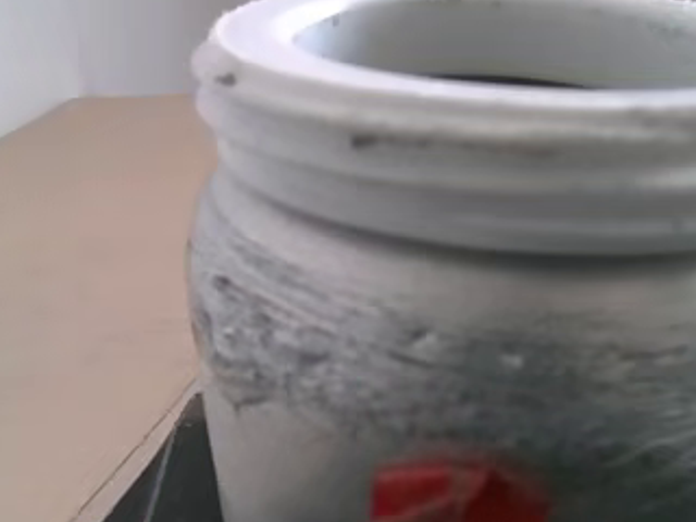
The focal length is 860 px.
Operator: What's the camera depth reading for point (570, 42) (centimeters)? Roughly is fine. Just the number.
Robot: 7
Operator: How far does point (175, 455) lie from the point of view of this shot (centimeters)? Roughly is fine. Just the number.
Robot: 7
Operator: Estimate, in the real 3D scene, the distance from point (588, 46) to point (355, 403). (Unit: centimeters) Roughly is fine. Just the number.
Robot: 3
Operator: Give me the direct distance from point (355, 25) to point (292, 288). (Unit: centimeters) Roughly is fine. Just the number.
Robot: 2
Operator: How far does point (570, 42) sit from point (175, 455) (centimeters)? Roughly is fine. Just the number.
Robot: 5
